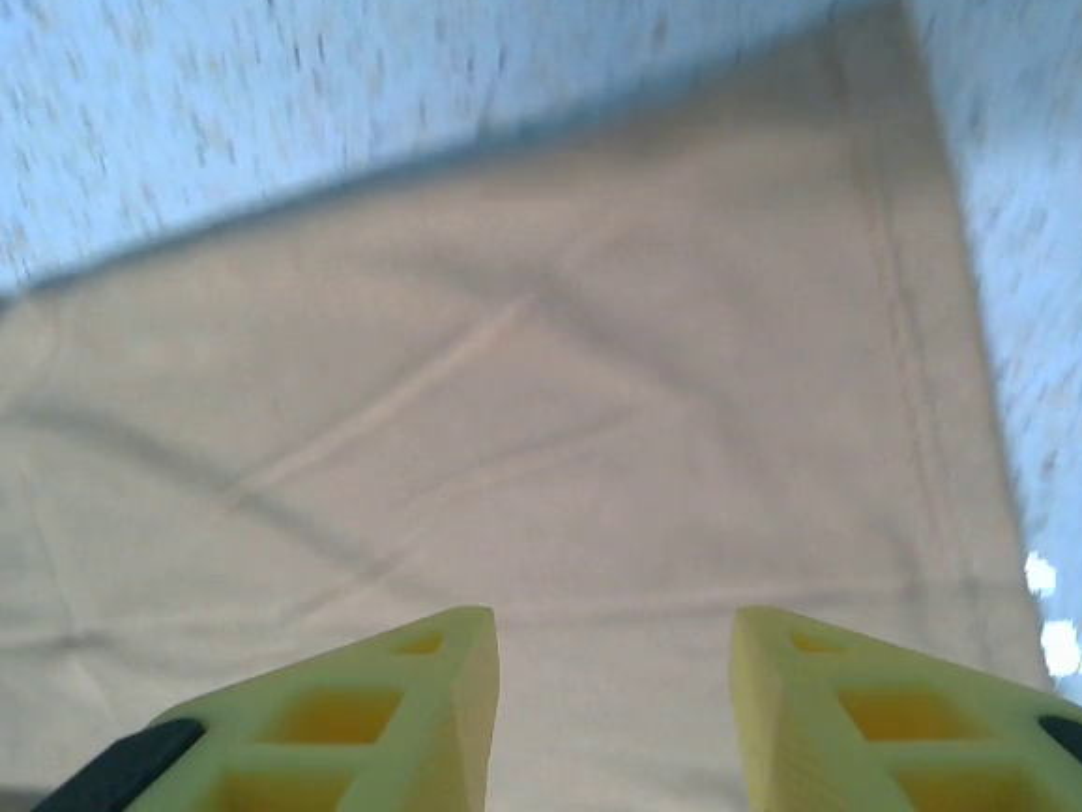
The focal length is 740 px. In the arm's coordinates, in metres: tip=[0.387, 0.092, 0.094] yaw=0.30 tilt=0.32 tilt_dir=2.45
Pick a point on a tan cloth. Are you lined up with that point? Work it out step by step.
Tan cloth: at (629, 382)
Going straight down, the gripper lands at: (675, 450)
Gap right in the image ≈ -0.011 m
Gap up in the image ≈ 0.016 m
Image right, in the arm's axes = (cos(yaw), sin(yaw)) = (cos(0.30), sin(0.30)) = (0.955, 0.296)
Image up, in the arm's axes = (-sin(yaw), cos(yaw)) = (-0.296, 0.955)
Move = gap right × image right + gap up × image up = -0.011 × (0.955, 0.296) + 0.016 × (-0.296, 0.955) = (-0.015, 0.012) m
New position = tip + move = (0.387, 0.092) + (-0.015, 0.012) = (0.372, 0.104) m
Length of the move = √((-0.015)² + 0.012²) = 0.019 m
Lined up (within 0.02 m)? 0.019 < 0.02, so yes
